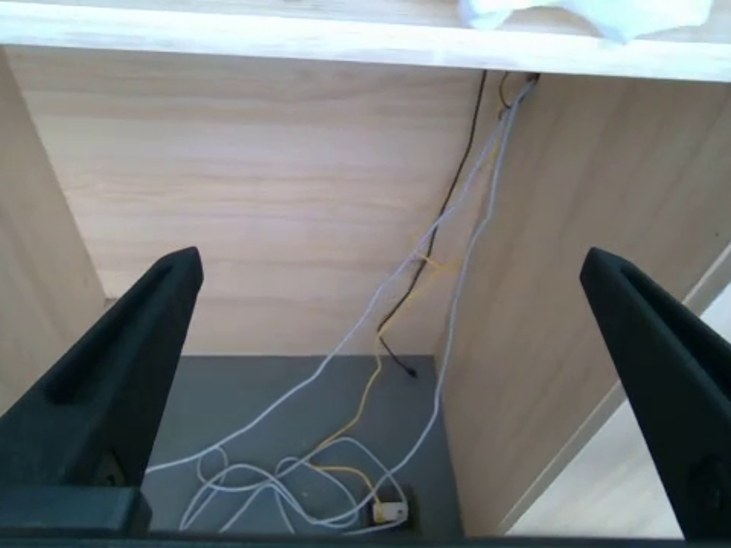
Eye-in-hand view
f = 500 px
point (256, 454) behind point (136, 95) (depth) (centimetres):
29.9
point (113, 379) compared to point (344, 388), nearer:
point (113, 379)
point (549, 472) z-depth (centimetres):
64.9
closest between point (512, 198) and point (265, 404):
point (512, 198)
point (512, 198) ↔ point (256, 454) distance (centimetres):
70.1
